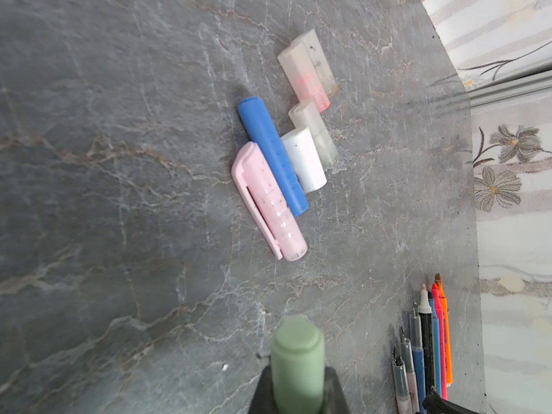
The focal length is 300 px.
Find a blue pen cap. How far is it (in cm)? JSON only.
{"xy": [256, 118], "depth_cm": 13.4}
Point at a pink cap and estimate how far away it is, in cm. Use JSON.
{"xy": [252, 175], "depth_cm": 13.1}
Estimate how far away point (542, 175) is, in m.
0.650
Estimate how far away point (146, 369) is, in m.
0.099
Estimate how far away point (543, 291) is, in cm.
63.7
